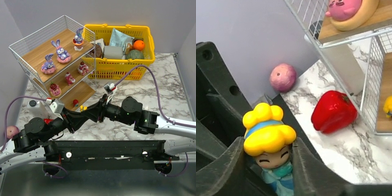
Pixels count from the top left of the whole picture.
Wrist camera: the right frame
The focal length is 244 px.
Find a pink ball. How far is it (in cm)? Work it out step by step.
Pixel: (283, 76)
Edge pixels: (273, 87), (293, 67)
Span in the image = √((293 - 273)² + (87 - 67)²) = 28 px
Real span ≈ 7.6 cm
Depth = focal length × real span / span in the image = 244 × 7.6 / 28 = 66.2 cm
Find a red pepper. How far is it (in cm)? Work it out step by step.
Pixel: (334, 111)
Edge pixels: (312, 124), (349, 100)
Span in the image = √((349 - 312)² + (124 - 100)²) = 44 px
Real span ≈ 9.0 cm
Depth = focal length × real span / span in the image = 244 × 9.0 / 44 = 49.9 cm
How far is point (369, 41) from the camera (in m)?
0.593
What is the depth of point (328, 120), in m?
0.481
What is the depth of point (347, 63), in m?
0.464
